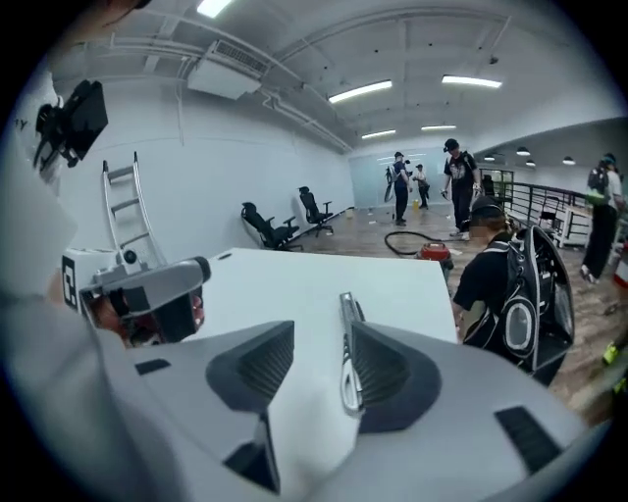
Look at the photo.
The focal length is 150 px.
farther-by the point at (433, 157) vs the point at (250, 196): 2.07 m
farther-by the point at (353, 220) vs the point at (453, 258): 2.88 m
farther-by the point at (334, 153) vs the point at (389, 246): 2.81 m
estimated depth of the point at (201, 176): 1.67 m
